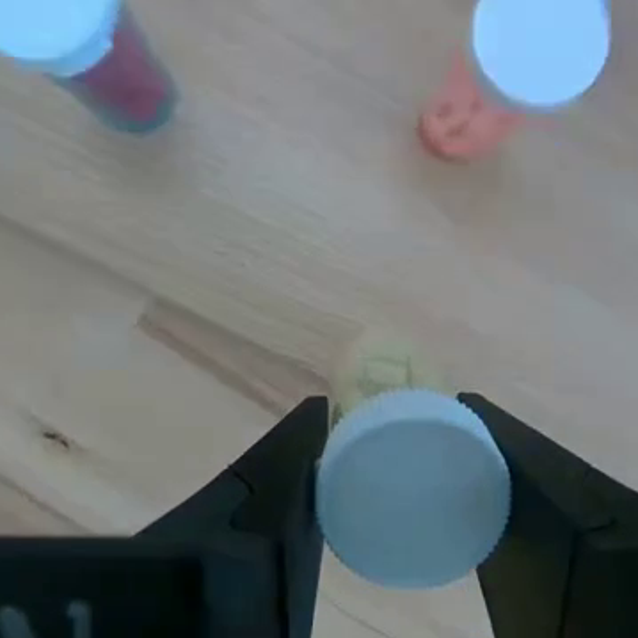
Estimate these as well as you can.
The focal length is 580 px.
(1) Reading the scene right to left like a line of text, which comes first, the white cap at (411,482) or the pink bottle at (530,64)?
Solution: The pink bottle.
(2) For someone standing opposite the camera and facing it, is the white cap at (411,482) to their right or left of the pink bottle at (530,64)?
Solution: Right.
